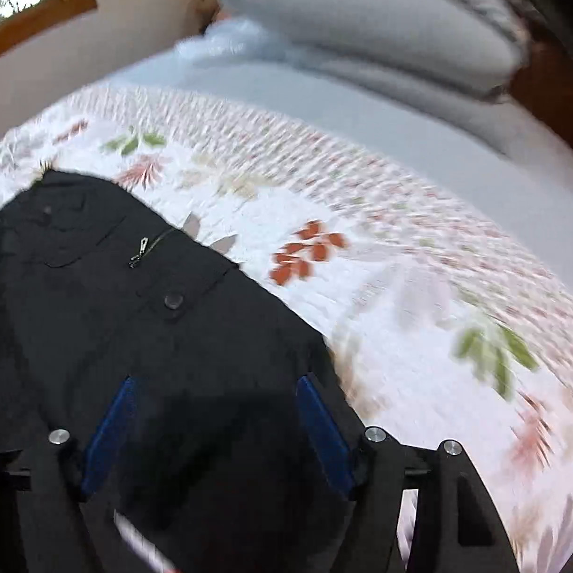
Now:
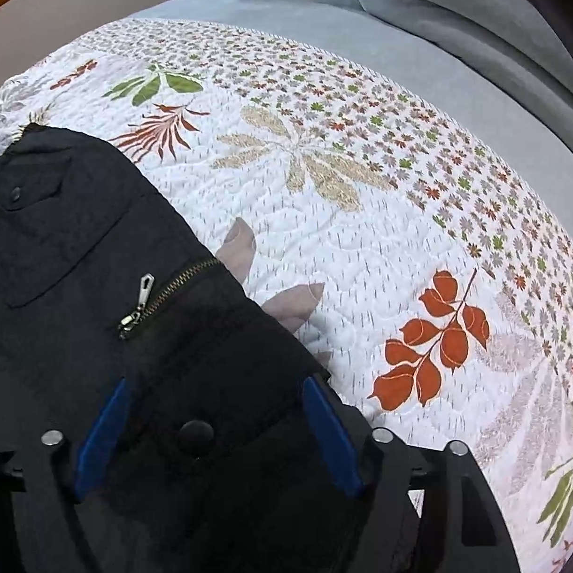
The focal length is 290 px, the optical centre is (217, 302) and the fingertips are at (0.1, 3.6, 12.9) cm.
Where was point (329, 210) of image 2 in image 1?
[241, 201]
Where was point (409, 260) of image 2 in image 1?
[288, 218]
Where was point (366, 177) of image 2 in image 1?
[265, 182]
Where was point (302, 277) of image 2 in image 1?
[225, 234]
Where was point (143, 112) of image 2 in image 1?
[129, 160]
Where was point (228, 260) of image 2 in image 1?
[187, 232]
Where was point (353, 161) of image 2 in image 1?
[258, 175]
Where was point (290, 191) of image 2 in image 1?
[219, 196]
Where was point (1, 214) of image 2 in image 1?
[36, 221]
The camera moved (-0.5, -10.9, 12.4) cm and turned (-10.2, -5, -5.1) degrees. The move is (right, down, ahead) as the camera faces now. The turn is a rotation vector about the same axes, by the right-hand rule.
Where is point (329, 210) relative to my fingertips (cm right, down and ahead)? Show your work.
In image 1: (241, 201)
Lens distortion: large, but it mostly cancels out here
With the camera's turn undone = (241, 201) rotated by (10.2, 5, 5.1) degrees = (282, 141)
Parallax in y = 141 − 210 = -69 px
Pixels from centre = 141 − 302 = -161 px
Depth = (focal length × move down − pixels from centre × move ahead) ÷ parallax = (290 × (-10.9) − (-161) × 12.4) ÷ (-69) = (-3161 − (-1996.4)) ÷ (-69) = -1164.6 ÷ (-69) = 16.9 cm
Right of the camera ≈ 7.1 cm
Down from the camera ≈ -5.8 cm
Offset = (right, down, depth) − fingertips = (7.1, -5.8, 16.9) − (0.1, 3.6, 12.9) = (7.0, -9.4, 4.0) cm
Is that point where the fingertips would close? no
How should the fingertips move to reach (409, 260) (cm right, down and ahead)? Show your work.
In image 1: (288, 218)
Lens distortion: large, but it mostly cancels out here
With the camera's turn undone = (288, 218) rotated by (10.2, 5, 5.1) degrees = (332, 164)
Parallax in y = 164 − 260 = -96 px
Pixels from centre = 164 − 302 = -138 px
Depth = (focal length × move down − pixels from centre × move ahead) ÷ parallax = (290 × (-10.9) − (-138) × 12.4) ÷ (-96) = (-3161 − (-1711.2)) ÷ (-96) = -1449.8 ÷ (-96) = 15.1 cm
Right of the camera ≈ 12.0 cm
Down from the camera ≈ -2.6 cm
Offset = (right, down, depth) − fingertips = (12.0, -2.6, 15.1) − (0.1, 3.6, 12.9) = (11.9, -6.2, 2.2) cm
Is that point where the fingertips would close? no
